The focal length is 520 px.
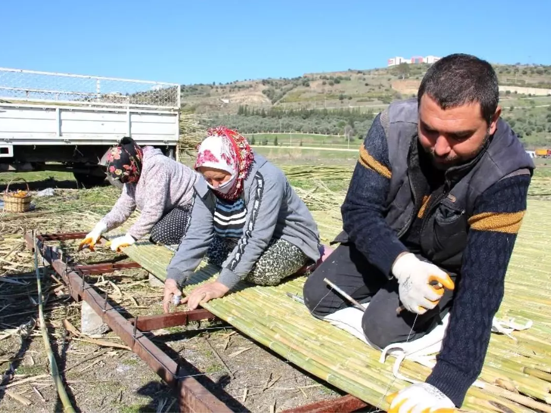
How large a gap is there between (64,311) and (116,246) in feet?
2.02

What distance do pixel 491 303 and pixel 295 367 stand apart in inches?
45.3

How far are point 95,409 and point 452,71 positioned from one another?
1.97 metres

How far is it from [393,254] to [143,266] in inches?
82.7

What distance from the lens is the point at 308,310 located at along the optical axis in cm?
264

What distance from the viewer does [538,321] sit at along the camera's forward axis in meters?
2.54

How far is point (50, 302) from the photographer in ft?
11.6

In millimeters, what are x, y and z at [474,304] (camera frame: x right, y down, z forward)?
(699, 346, 1825)

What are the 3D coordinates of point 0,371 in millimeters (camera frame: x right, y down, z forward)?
(-1358, 816, 2583)

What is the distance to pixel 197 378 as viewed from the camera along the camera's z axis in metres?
2.57

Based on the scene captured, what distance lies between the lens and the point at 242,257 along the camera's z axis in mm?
2804

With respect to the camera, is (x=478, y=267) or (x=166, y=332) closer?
(x=478, y=267)

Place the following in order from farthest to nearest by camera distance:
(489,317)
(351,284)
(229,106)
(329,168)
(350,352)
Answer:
(229,106) > (329,168) > (351,284) > (350,352) > (489,317)

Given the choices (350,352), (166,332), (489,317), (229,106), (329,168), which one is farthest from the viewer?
(229,106)

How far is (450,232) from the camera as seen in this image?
2052 millimetres

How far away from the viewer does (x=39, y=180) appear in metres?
11.9

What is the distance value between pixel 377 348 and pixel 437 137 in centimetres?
93

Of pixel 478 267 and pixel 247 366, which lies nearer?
pixel 478 267

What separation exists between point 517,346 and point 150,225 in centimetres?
261

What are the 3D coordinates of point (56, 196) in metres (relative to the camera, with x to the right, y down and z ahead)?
(-3.50, -0.16, 8.35)

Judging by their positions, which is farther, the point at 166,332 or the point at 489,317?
the point at 166,332

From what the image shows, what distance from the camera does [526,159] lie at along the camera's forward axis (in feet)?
6.10

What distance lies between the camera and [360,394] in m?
1.81
